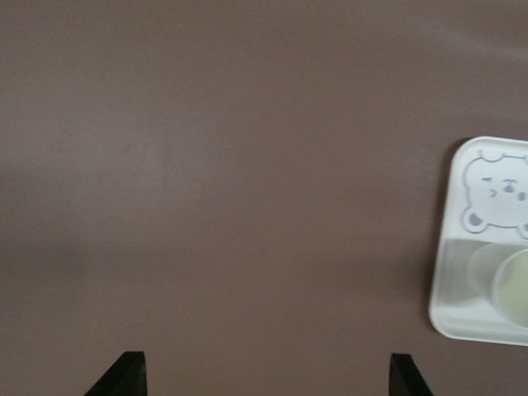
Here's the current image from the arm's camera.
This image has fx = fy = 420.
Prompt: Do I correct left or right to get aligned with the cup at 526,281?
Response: right

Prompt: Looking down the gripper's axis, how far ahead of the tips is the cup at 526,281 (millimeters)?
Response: 209 mm

